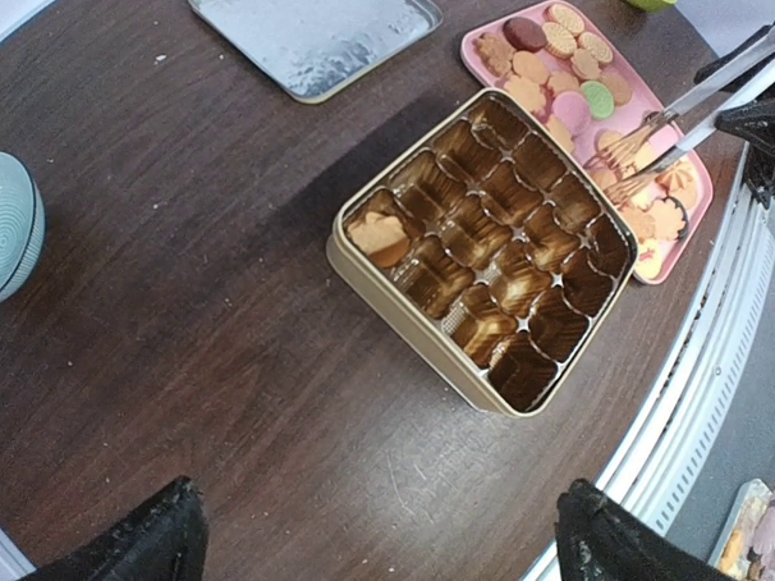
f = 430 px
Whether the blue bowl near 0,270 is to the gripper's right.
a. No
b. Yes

a.

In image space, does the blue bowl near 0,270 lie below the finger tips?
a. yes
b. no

b.

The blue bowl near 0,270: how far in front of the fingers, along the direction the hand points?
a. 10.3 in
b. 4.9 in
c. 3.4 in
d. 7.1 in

b.

